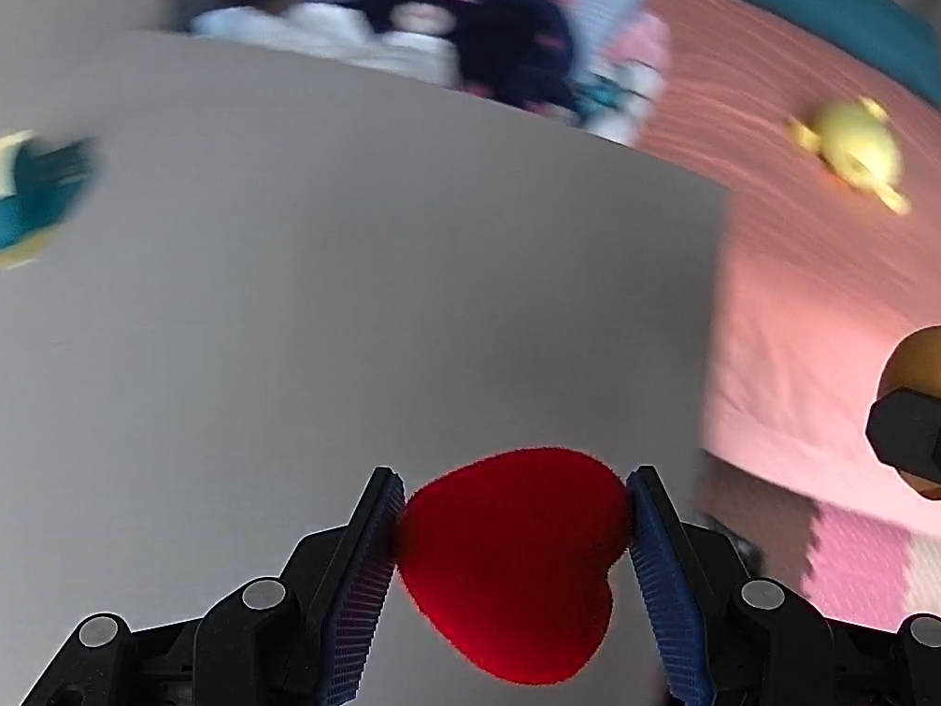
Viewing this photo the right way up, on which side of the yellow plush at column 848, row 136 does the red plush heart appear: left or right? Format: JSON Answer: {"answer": "left"}
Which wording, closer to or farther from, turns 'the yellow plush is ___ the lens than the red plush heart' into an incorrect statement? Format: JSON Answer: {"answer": "closer to"}
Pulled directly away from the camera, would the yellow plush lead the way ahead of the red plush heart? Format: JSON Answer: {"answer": "yes"}
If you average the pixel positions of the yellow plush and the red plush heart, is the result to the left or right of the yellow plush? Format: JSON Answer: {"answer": "left"}
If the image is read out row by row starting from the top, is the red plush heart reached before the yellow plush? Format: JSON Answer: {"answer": "no"}
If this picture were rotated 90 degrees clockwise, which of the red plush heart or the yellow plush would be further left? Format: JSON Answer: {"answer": "the red plush heart"}
